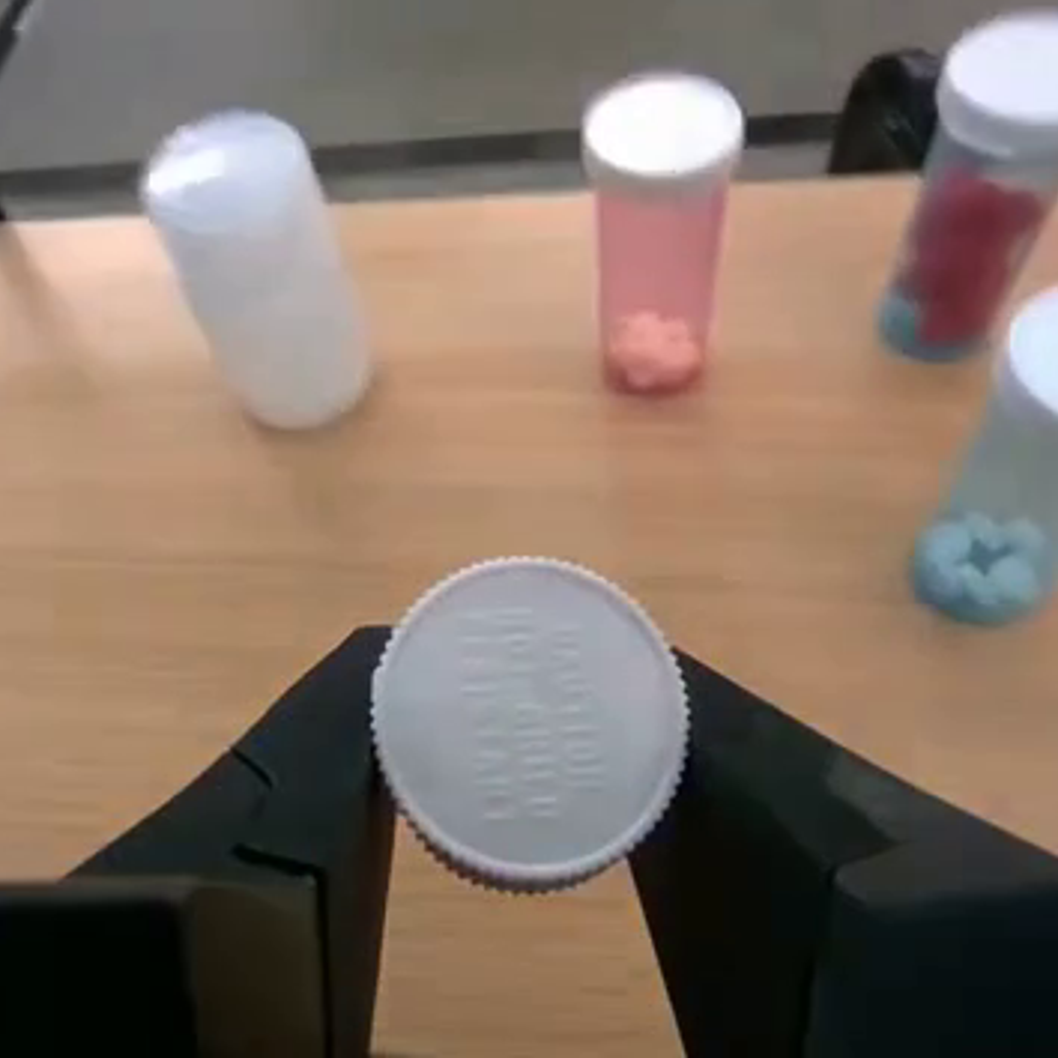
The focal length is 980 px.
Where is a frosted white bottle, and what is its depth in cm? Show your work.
Pixel: (261, 270)
Edges: (197, 121), (337, 418)
Apparent span = sqrt((337 - 197)**2 + (418 - 121)**2) = 328 px
Real span ~ 6.7 cm
Distance from the camera = focal length * real span / apparent span = 980 * 6.7 / 328 = 20.0 cm
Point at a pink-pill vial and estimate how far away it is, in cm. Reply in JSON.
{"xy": [661, 228], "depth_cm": 17.0}
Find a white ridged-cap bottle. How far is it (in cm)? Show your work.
Pixel: (527, 724)
Edges: (413, 605), (643, 836)
Apparent span = sqrt((643 - 413)**2 + (836 - 605)**2) = 326 px
Real span ~ 2.1 cm
Distance from the camera = focal length * real span / apparent span = 980 * 2.1 / 326 = 6.3 cm
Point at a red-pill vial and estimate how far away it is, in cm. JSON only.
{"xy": [990, 186], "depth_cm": 16.6}
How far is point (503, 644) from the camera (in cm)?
6.5
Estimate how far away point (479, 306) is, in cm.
23.3
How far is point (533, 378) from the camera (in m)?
0.219
